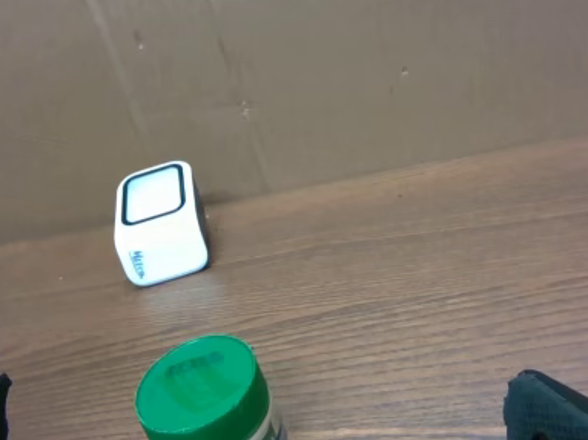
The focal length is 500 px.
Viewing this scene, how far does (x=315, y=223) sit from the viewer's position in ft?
1.818

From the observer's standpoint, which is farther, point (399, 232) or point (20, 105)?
point (20, 105)

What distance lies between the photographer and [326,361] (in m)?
0.362

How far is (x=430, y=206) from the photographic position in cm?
52.1

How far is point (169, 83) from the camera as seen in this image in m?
0.607

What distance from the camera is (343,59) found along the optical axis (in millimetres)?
568

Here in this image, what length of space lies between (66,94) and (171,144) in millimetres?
150

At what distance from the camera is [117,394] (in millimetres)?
386

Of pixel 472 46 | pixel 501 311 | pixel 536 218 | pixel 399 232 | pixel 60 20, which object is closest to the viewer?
pixel 501 311

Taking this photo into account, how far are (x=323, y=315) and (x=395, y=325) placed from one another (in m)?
0.061

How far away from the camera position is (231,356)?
0.265 m

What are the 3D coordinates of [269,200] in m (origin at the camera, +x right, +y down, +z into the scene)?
(-0.033, -0.026, 0.644)

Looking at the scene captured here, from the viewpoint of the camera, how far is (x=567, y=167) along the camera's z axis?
51.9 centimetres

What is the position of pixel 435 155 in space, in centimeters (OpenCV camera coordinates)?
(17.0, -7.9, 61.2)

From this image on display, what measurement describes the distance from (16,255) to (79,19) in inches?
13.92

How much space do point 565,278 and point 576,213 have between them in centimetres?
9.6

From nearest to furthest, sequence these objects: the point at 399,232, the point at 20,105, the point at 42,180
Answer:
the point at 399,232 → the point at 20,105 → the point at 42,180

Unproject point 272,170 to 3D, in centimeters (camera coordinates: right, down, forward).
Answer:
(-2.9, -6.4, 64.9)

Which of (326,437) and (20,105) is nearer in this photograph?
(326,437)

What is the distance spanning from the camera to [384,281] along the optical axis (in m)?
0.429

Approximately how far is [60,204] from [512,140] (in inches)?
24.31

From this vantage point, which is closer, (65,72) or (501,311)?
(501,311)

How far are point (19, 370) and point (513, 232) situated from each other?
1.520 feet
